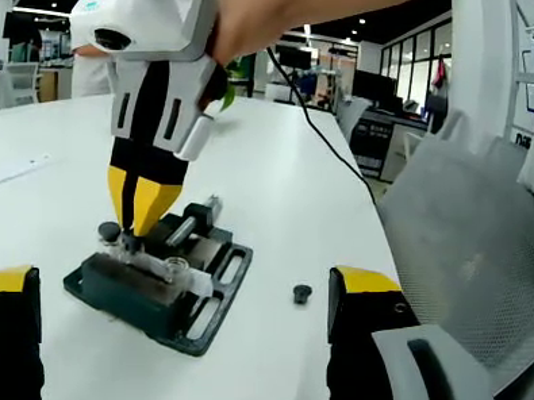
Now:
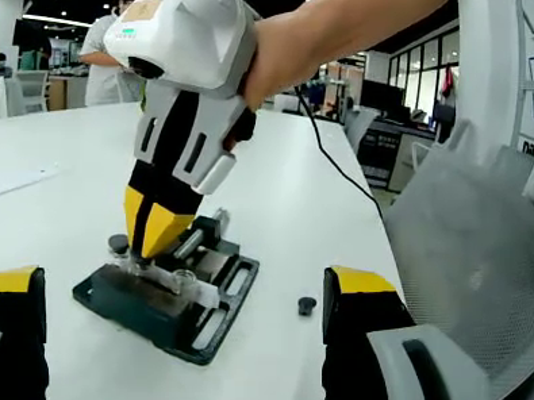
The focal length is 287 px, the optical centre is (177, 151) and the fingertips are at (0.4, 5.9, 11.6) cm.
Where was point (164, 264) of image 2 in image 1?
[155, 251]
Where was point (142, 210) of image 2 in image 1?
[127, 187]
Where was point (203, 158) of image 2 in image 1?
[181, 123]
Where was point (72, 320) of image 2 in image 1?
[62, 311]
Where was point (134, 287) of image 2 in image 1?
[124, 275]
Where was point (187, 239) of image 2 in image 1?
[178, 227]
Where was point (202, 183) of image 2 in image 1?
[183, 147]
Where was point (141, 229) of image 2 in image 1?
[129, 208]
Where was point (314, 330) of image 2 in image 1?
[311, 321]
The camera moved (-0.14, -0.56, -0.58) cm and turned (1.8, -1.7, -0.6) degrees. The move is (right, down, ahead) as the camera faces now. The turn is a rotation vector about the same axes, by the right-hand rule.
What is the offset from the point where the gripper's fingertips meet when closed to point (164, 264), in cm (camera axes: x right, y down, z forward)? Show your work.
Same point in image 1: (155, 251)
Lens distortion: small
Without the rotation = (155, 251) rotated by (-1.8, 1.7, 0.6) degrees = (162, 261)
Parallax in y = 261 - 264 = -3 px, too small to triangulate
Depth ≈ 24.4 cm
Right of the camera ≈ -1.2 cm
Down from the camera ≈ 10.2 cm
From the fingertips = (right, down, depth) - fingertips = (-1.2, 10.2, 24.4) - (0.4, 5.9, 11.6) = (-1.6, 4.3, 12.8) cm
If I closed now, would that point be between the fingertips? no
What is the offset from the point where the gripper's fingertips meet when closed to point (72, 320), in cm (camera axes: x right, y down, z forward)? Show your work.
Same point in image 1: (62, 311)
Lens distortion: too large to triangulate
Depth ≈ 20.7 cm
Right of the camera ≈ -9.3 cm
Down from the camera ≈ 14.9 cm
From the fingertips = (right, down, depth) - fingertips = (-9.3, 14.9, 20.7) - (0.4, 5.9, 11.6) = (-9.7, 9.0, 9.1) cm
If I closed now, would that point be between the fingertips? no
